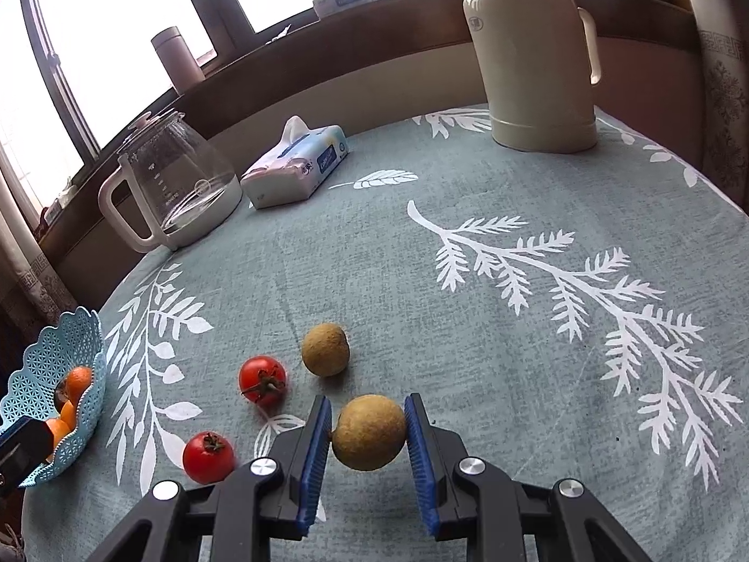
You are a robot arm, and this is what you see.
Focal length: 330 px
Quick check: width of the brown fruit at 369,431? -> Somewhere near 0.024 meters.
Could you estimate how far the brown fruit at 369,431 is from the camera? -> It's roughly 0.103 meters from the lens.
